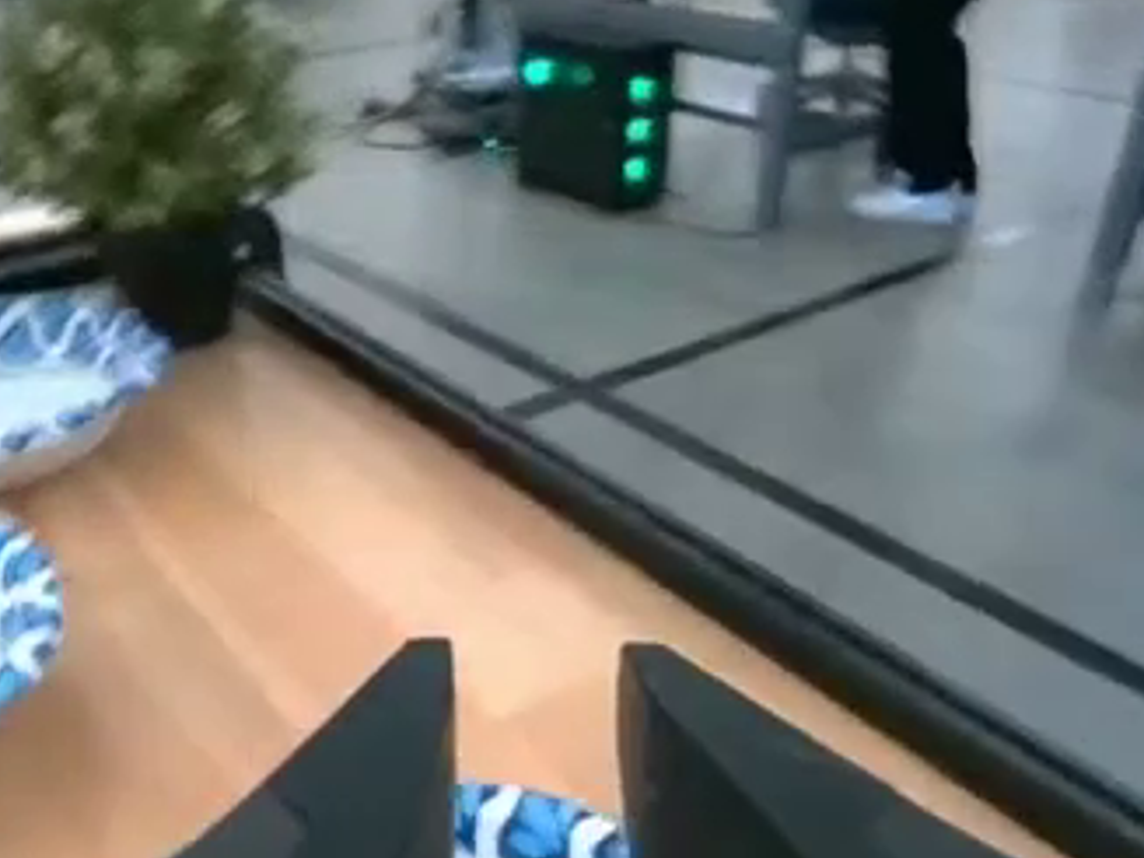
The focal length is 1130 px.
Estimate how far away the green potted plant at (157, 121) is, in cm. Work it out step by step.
True span ≈ 14.4 cm
Edge pixels: (79, 211), (257, 9)
Span in the image = √((257 - 79)² + (211 - 9)²) = 269 px
Distance = focal length × true span / span in the image = 1130 × 14.4 / 269 = 60.5 cm
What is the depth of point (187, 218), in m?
0.59
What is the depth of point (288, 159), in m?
0.59
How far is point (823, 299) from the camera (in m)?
3.05
